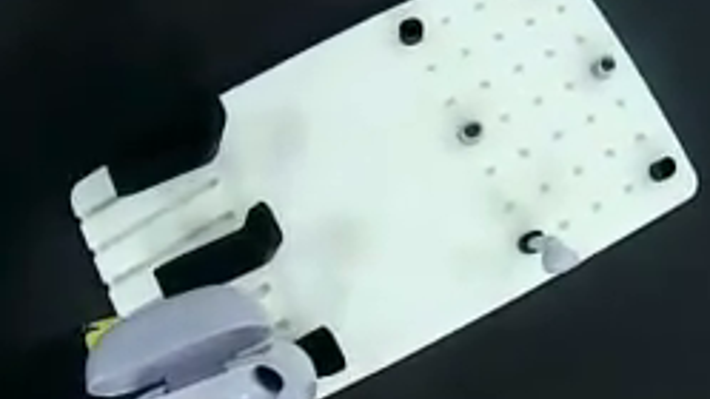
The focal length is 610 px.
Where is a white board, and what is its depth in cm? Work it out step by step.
Position in the image: (406, 215)
Endpoints: (309, 49), (450, 332)
Span in pixels = √((450 - 309)² + (332 - 49)²) = 316 px
Real span ≈ 15.8 cm
Distance from the camera = focal length · real span / span in pixels = 610 · 15.8 / 316 = 30.5 cm
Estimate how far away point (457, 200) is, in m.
0.286
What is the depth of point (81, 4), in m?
0.298
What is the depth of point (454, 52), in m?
0.288
